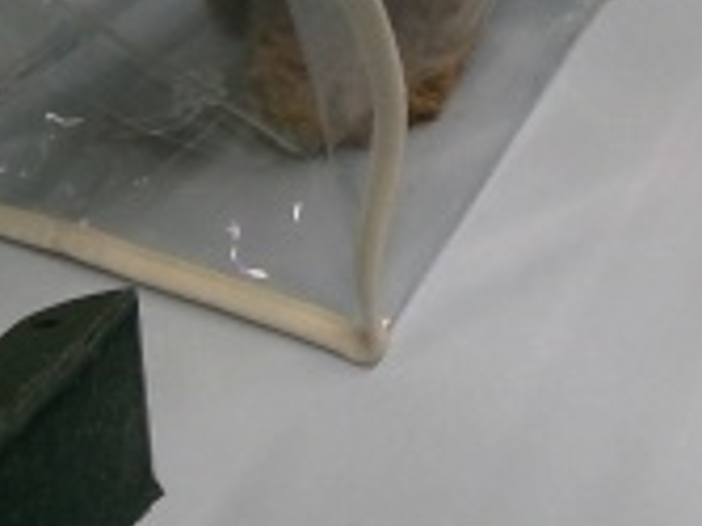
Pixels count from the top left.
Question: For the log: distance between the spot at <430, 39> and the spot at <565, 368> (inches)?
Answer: 5.4

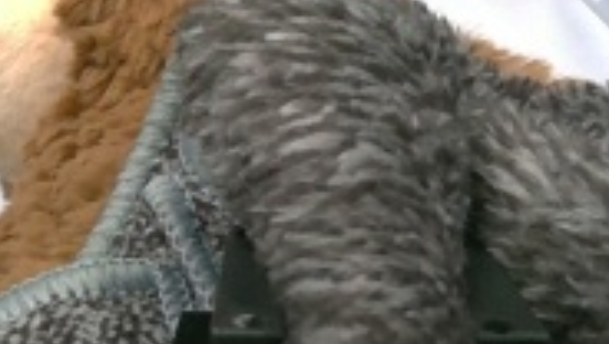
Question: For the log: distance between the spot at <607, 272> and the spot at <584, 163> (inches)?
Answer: 0.6

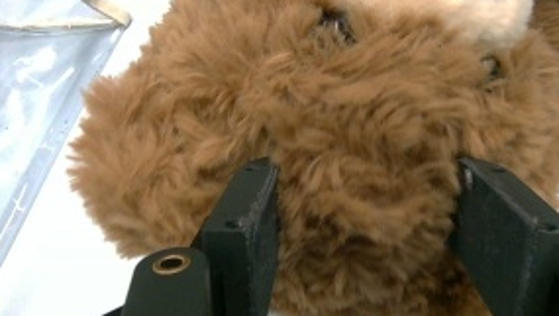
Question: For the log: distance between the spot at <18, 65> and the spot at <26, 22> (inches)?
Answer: 1.8

